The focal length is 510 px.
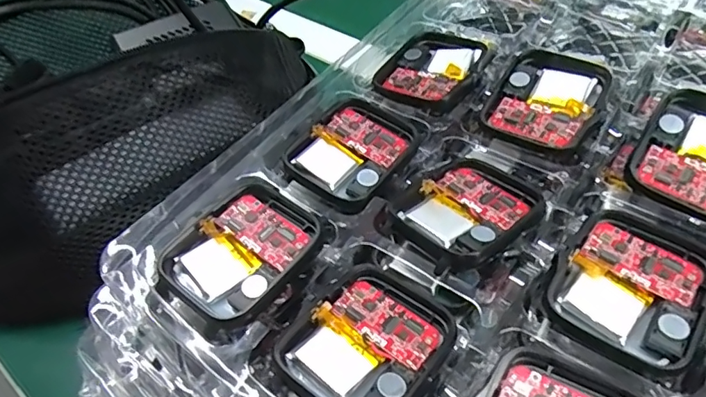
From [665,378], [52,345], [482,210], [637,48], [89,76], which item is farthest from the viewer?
[52,345]

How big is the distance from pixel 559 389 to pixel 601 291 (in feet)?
0.120

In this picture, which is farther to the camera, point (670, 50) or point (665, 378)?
point (670, 50)

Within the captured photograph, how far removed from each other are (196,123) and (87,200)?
2.63 inches

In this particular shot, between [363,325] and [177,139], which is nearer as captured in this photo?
[363,325]

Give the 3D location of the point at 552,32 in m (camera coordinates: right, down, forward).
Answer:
(0.090, -0.075, 0.228)

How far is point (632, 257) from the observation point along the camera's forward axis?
14.6cm

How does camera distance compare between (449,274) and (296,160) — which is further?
(296,160)

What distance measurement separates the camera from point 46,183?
242 millimetres

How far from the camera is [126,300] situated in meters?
0.149

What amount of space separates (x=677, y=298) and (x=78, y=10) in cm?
35.1

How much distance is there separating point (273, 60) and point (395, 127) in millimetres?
194

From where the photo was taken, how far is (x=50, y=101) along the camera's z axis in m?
0.239

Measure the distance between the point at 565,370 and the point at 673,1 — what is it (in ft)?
0.668

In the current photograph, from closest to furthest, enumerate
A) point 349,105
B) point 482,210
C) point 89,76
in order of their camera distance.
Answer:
point 482,210 < point 349,105 < point 89,76

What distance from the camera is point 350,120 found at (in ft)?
0.631

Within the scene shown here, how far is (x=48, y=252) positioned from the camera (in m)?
0.254

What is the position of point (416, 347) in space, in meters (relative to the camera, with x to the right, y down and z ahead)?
(0.017, 0.040, 0.136)

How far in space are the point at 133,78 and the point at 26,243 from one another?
100 millimetres

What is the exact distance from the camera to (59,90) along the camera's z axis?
237 mm

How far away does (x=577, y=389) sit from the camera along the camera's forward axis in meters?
0.119

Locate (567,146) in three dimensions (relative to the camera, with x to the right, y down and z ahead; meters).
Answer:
(0.074, -0.018, 0.174)

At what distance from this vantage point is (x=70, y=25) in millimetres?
334
